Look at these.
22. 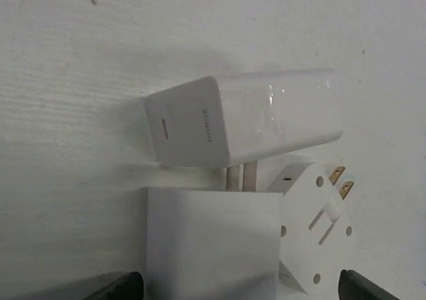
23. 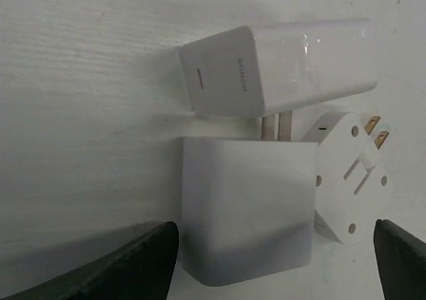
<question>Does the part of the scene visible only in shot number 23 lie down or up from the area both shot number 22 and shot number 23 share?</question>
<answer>Down</answer>
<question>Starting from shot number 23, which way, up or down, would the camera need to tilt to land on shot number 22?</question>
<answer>Up</answer>
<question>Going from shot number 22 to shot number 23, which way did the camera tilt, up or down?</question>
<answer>Down</answer>
